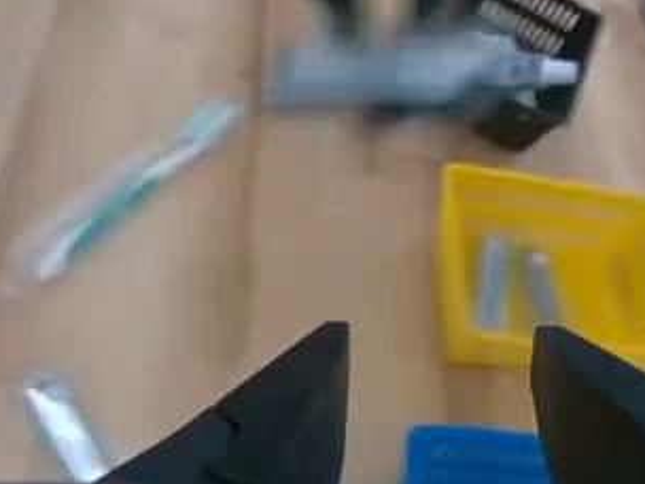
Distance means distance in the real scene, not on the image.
Going straight from pixel column 325, row 400 to pixel column 196, row 73 covers 42 centimeters.
Between pixel column 567, row 357 and pixel column 232, row 368, the one closer to the camera is pixel column 567, row 357.
Measured in 3D, the distance from pixel column 391, row 7 to pixel column 315, row 465 is 53 centimeters.
The depth of pixel column 425, row 342 is 39 centimeters.
The estimated depth of pixel column 325, row 400 from the camera is 8 centimeters.
